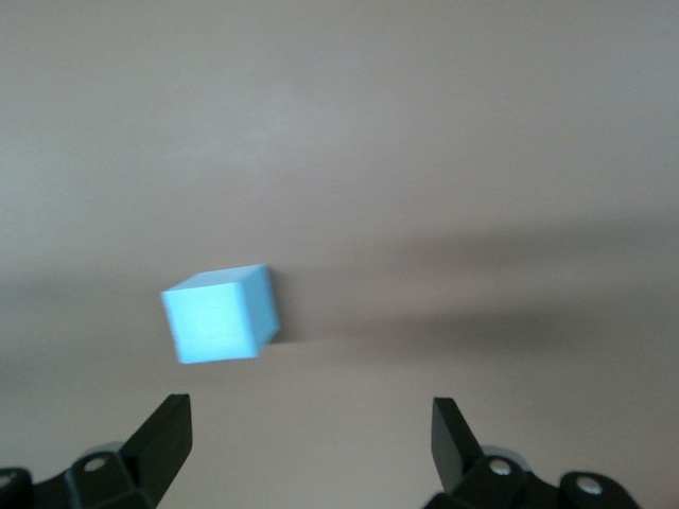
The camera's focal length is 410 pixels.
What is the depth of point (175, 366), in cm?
38.4
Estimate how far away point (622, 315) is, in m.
0.322
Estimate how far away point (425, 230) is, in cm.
33.0
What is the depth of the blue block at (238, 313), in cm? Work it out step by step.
Actual size ≈ 8.7 cm
Edge pixels: (170, 326), (276, 306)
Apparent size = √((276 - 170)² + (326 - 306)²) = 108 px
Distance = focal length · actual size / apparent size = 410 · 8.7 / 108 = 33.0 cm
